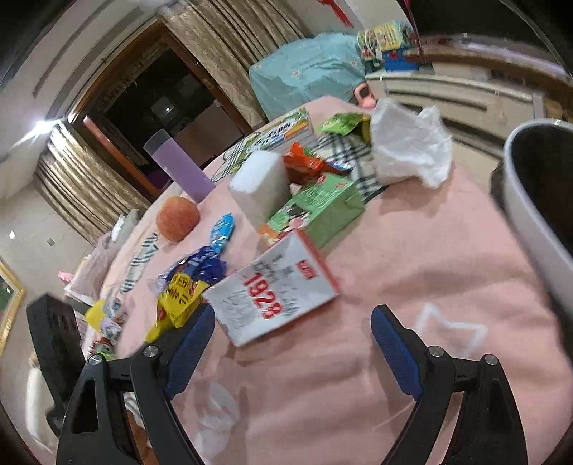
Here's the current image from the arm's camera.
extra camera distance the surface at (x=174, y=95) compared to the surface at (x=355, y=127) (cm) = 231
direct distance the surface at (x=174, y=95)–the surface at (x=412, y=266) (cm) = 390
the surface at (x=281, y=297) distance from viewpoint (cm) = 13
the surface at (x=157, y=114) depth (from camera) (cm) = 261
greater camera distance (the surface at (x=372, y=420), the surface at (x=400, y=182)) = surface at (x=400, y=182)
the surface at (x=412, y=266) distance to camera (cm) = 12
